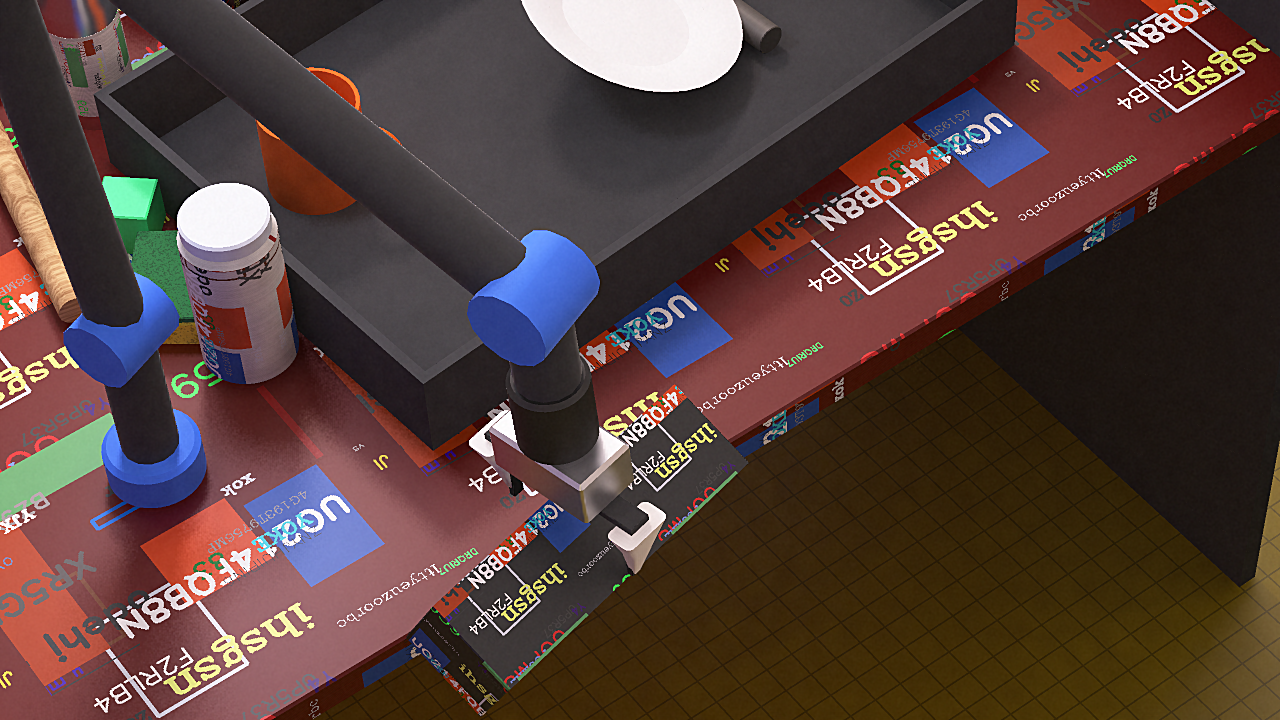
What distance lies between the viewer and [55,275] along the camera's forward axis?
92.01 inches

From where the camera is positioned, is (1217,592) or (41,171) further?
(1217,592)

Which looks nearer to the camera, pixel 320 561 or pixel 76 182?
pixel 76 182

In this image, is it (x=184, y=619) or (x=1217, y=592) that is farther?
(x=1217, y=592)

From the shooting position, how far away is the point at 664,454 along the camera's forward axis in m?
1.992

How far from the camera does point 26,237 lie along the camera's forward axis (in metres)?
2.370

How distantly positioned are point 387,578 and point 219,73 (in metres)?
0.497

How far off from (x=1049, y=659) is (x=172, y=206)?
0.975m

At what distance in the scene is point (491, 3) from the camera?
2542 millimetres

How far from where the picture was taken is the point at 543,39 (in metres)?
2.512

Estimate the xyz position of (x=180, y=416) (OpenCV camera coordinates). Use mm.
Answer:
(-328, 40, 2230)

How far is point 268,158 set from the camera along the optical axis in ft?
7.780

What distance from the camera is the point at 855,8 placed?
2.521 meters

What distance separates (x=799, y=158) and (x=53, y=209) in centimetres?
61.0

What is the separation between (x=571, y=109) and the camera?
2459 millimetres

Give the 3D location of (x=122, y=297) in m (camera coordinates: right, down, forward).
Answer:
(-0.345, -0.042, 2.080)

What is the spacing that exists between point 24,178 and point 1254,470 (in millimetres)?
1128
